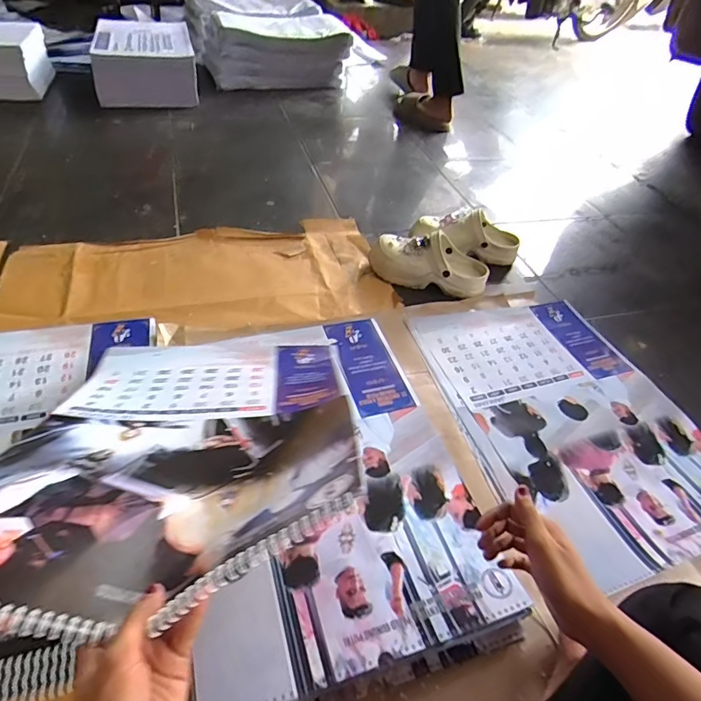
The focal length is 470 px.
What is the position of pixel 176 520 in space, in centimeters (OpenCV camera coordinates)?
(-16.1, 15.7, 43.2)

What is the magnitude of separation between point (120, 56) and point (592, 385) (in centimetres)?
169.9

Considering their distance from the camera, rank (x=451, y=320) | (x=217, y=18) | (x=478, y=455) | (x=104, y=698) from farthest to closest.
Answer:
(x=217, y=18) → (x=451, y=320) → (x=478, y=455) → (x=104, y=698)

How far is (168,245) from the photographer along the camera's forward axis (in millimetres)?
1035

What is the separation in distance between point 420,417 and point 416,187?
3.400ft

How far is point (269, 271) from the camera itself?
0.98m

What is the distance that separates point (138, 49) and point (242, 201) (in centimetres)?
87.5

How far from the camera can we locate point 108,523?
0.40 metres

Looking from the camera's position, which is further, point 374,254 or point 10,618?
point 374,254

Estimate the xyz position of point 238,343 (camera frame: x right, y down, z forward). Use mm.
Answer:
(-197, -13, 822)

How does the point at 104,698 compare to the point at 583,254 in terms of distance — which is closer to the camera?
the point at 104,698

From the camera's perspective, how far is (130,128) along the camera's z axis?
4.911ft

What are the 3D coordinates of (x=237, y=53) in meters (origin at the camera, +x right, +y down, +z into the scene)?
(-0.416, -1.092, 1.717)

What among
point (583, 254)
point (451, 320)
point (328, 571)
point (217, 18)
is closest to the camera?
point (328, 571)

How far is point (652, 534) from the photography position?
655mm

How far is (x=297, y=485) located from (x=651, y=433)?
2.186ft

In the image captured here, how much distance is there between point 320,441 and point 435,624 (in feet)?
0.81

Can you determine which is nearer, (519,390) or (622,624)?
(622,624)

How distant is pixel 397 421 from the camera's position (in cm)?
72.2

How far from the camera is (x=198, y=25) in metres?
1.94

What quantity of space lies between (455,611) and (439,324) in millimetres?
538

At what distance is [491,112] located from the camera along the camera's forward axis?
2346mm

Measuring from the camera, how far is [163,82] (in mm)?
1587
